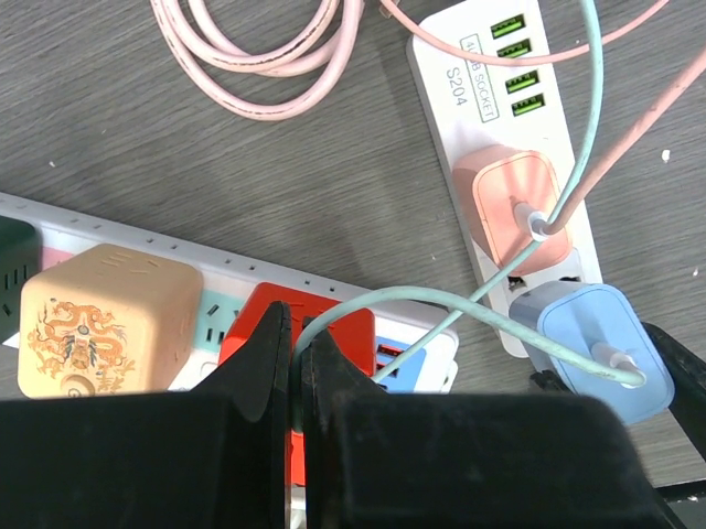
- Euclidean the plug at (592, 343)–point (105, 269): 18 cm.
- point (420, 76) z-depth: 20 cm.
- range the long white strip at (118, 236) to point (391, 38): 16 cm.
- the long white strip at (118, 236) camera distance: 23 cm.
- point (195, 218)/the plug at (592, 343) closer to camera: The plug at (592, 343).
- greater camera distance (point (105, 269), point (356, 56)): Point (356, 56).
